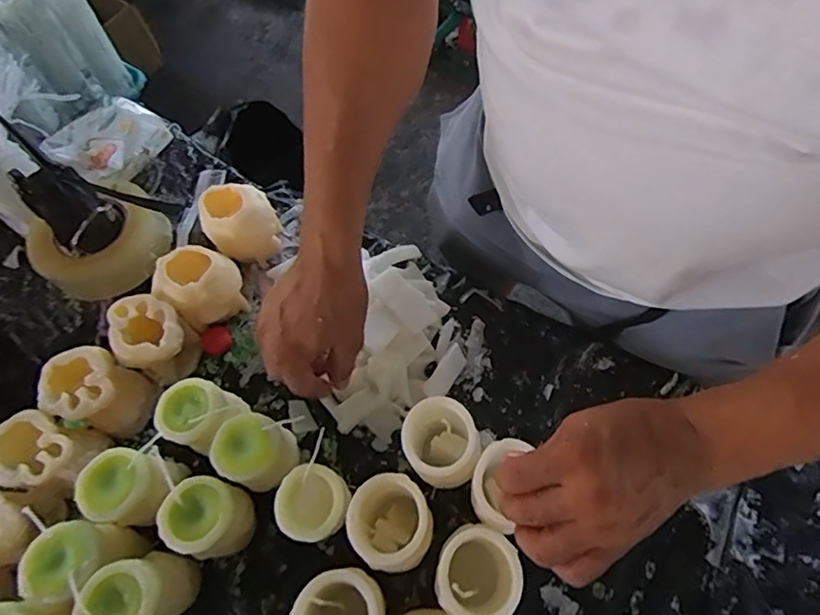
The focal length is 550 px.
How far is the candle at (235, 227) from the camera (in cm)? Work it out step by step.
Endpoints: (199, 223), (281, 223)
True size ≈ 9.2 cm
Size in the image = 281 - 199 = 82 px
Depth = focal length × true size / size in the image = 550 × 9.2 / 82 = 61.7 cm
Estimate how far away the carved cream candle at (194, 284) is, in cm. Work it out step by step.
Endpoints: (158, 297), (235, 263)
True size ≈ 8.8 cm
Size in the image = √((235 - 158)² + (297 - 263)²) = 84 px
Depth = focal length × true size / size in the image = 550 × 8.8 / 84 = 57.6 cm
